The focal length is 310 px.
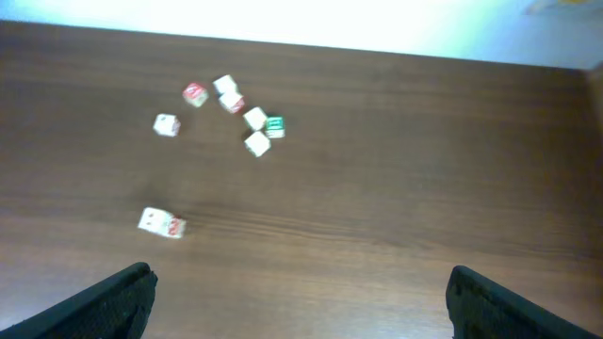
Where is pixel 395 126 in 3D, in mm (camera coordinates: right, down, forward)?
(195, -85, 618)

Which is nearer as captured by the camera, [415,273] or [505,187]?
[415,273]

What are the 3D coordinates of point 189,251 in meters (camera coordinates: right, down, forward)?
(-0.186, 0.142, 0.520)

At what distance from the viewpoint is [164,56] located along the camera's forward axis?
26.09 inches

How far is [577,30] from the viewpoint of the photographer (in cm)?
58.1

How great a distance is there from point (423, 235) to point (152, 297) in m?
0.525

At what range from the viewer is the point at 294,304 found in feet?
1.625

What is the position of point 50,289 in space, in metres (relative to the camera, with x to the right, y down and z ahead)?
(-0.404, 0.197, 0.493)

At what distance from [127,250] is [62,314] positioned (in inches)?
20.78

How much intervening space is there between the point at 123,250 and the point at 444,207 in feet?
1.876

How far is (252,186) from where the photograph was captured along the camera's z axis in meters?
0.564

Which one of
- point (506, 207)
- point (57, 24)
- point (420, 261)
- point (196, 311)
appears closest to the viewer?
point (196, 311)

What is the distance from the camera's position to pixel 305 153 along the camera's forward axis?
59.1 cm

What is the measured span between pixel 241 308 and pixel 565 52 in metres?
0.816

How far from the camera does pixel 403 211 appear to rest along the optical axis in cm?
55.6

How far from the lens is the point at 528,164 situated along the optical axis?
1.958 feet

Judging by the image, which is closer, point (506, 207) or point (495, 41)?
point (506, 207)

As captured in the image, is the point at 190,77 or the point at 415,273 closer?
the point at 415,273

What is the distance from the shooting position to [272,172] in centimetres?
57.5

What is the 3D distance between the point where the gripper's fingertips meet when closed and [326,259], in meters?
0.446

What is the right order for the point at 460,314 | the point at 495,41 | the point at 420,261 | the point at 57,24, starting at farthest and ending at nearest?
the point at 57,24 → the point at 495,41 → the point at 420,261 → the point at 460,314

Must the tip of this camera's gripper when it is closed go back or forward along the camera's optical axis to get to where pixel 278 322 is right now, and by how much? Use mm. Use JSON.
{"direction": "forward", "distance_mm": 390}

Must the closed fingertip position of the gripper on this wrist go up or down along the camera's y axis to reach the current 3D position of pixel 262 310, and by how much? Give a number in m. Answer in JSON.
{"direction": "down", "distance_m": 0.194}

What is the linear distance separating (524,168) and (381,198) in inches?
11.72

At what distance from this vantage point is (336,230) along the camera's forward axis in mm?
540

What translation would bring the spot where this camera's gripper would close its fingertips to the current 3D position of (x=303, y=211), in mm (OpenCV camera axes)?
(9, 42, 455)

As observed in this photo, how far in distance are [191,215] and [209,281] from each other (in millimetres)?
118
